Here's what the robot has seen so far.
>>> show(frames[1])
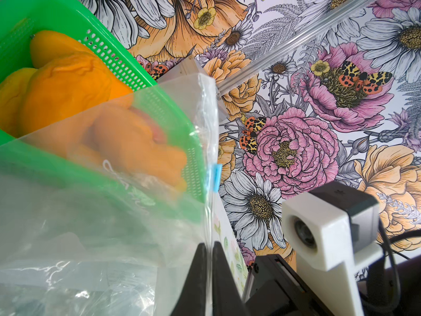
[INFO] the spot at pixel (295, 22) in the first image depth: 62cm
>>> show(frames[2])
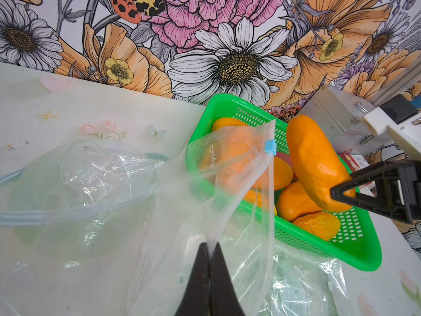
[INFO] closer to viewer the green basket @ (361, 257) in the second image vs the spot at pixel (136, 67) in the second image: The green basket @ (361, 257) in the second image
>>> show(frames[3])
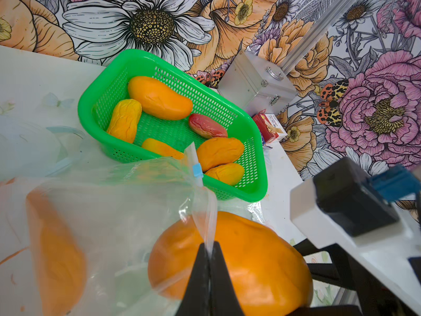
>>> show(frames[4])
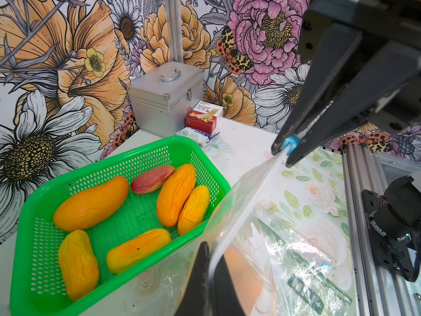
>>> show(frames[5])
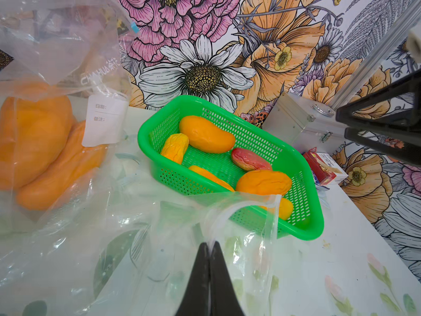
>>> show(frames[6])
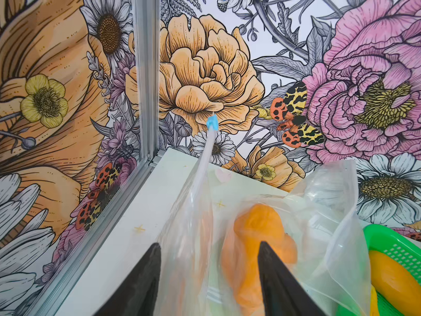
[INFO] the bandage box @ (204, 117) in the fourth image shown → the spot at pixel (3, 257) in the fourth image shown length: 60cm
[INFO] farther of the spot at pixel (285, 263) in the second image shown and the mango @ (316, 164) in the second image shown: The spot at pixel (285, 263) in the second image shown
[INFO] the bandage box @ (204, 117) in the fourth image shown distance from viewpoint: 67cm
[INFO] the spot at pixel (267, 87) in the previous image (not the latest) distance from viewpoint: 59cm
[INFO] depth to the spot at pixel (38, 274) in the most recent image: 31cm
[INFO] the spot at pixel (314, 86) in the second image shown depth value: 55cm
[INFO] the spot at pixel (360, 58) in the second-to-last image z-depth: 62cm
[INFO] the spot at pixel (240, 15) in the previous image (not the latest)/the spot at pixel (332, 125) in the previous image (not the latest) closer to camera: The spot at pixel (240, 15) in the previous image (not the latest)
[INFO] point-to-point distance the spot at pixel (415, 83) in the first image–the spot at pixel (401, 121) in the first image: 12cm
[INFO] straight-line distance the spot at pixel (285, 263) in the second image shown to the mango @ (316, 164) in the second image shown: 19cm
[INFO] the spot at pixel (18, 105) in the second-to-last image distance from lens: 20cm
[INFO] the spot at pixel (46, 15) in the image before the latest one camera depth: 17cm
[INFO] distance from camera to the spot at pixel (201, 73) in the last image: 39cm
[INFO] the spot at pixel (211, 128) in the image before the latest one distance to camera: 46cm
